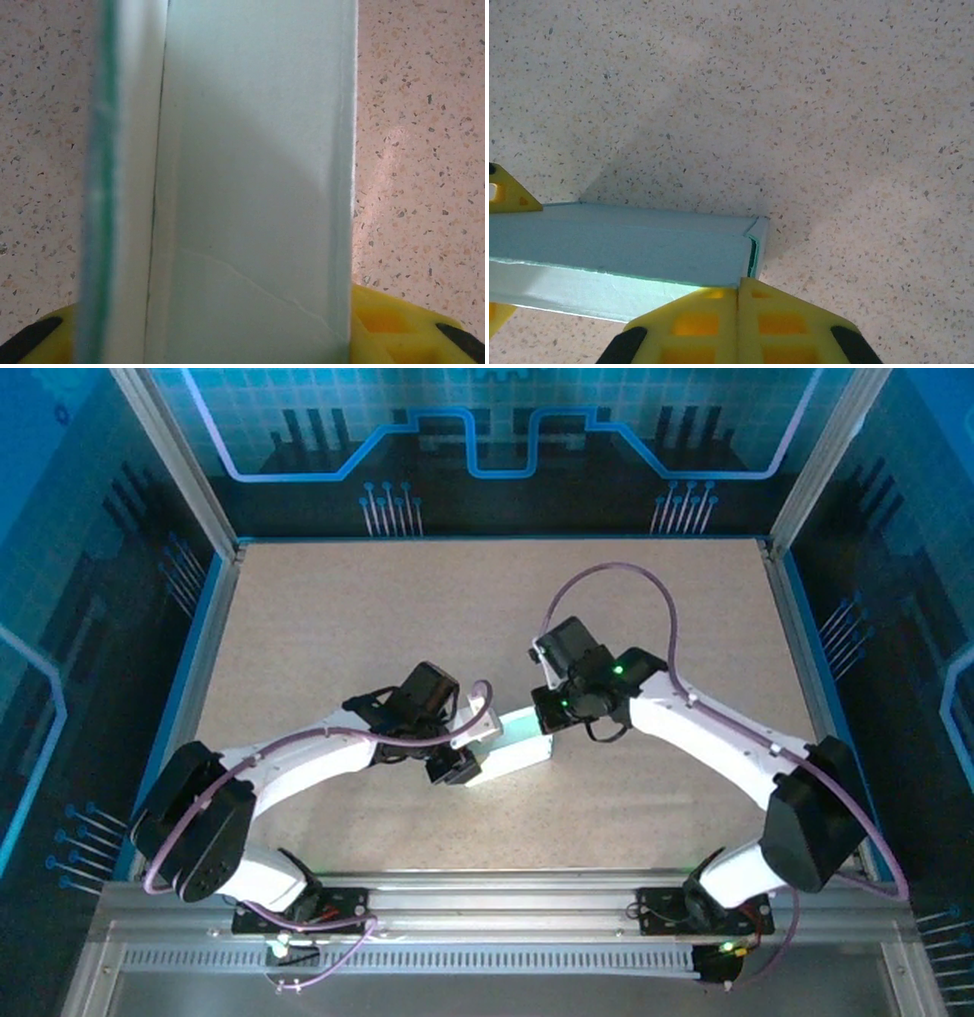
[request] Estimate the distance from the camera to the paper box at (x=250, y=190).
(A) 28 millimeters (B) 56 millimeters
[reply] B
[request] How far is point (x=465, y=289) from where the picture was taken?
(A) 37 millimeters (B) 157 millimeters (C) 59 millimeters (D) 97 millimeters
[reply] B
[request] Verify: point (x=456, y=206) has smaller depth from the camera than point (x=344, y=47).
(A) No (B) Yes
[reply] A
[request] How far into the scene is point (x=370, y=48), counting from the camera?
(A) 168 millimeters (B) 77 millimeters (C) 35 millimeters (D) 369 millimeters
[reply] A
[request] please estimate depth for point (x=93, y=59)
(A) 277 millimeters (B) 162 millimeters
[reply] B
[request] At what distance from the camera does point (x=433, y=239) appear?
(A) 287 millimeters (B) 159 millimeters
[reply] B
[request] i need the depth for point (x=17, y=218)
(A) 286 millimeters (B) 536 millimeters (C) 153 millimeters (D) 81 millimeters
[reply] C
[request] How distant is point (x=93, y=59) from point (x=433, y=239)?
(A) 56 millimeters (B) 211 millimeters (C) 109 millimeters (D) 29 millimeters
[reply] B
